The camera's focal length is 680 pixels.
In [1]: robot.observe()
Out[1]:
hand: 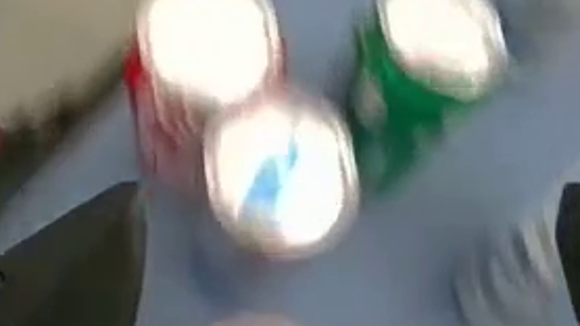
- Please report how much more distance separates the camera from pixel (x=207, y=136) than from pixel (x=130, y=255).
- Approximately 15 cm
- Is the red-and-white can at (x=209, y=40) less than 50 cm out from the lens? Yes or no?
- Yes
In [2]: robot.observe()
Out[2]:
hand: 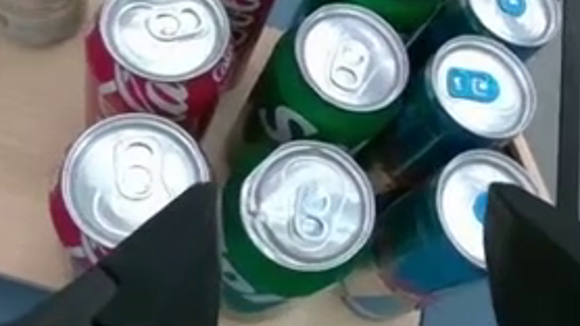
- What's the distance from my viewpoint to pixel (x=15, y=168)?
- Approximately 36 cm
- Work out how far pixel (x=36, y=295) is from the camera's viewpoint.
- Approximately 38 cm
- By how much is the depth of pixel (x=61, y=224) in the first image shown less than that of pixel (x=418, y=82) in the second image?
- 21 cm
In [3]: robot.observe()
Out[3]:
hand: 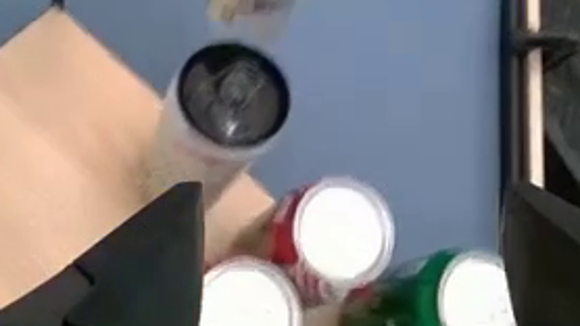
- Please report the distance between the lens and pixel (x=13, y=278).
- Approximately 40 cm
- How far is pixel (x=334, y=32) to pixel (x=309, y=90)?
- Approximately 6 cm
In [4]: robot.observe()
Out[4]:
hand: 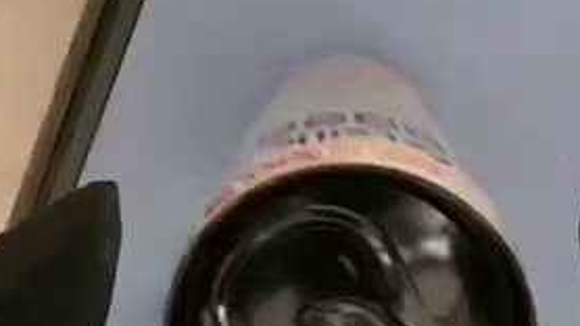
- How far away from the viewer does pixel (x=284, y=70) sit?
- Approximately 24 cm
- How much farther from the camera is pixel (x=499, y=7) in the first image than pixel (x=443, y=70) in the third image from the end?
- 12 cm
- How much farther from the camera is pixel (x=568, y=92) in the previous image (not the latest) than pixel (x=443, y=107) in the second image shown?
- 70 cm
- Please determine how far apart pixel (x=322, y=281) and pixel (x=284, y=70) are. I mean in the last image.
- Approximately 15 cm
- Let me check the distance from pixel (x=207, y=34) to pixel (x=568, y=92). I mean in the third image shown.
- Approximately 66 cm
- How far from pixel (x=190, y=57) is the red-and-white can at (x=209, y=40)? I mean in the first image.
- Approximately 1 cm
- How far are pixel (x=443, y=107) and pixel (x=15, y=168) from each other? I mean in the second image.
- Approximately 23 cm
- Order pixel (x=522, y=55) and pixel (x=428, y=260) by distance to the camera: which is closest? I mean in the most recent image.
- Pixel (x=428, y=260)
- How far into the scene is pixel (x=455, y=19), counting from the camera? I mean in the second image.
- Approximately 32 cm
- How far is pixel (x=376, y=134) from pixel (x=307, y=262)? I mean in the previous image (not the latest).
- Approximately 24 cm
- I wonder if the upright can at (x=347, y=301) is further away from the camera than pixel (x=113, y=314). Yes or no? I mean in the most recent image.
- No
